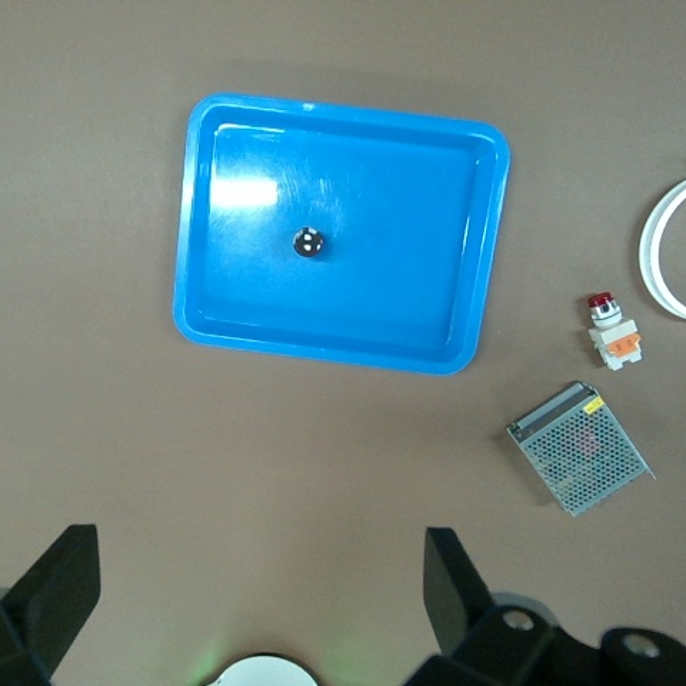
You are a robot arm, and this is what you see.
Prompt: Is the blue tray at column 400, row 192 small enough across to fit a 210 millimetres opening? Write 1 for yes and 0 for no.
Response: 0

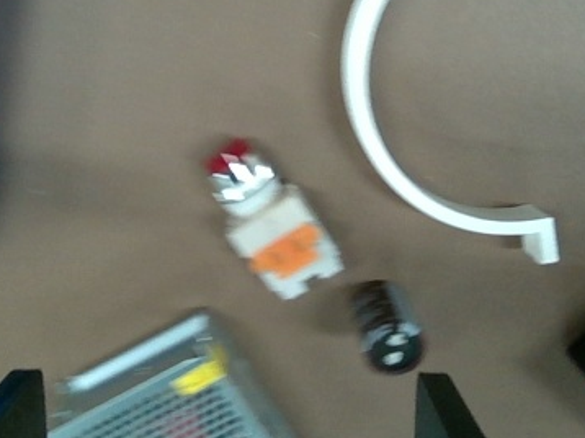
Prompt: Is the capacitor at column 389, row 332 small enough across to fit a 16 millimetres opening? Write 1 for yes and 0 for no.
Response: 0

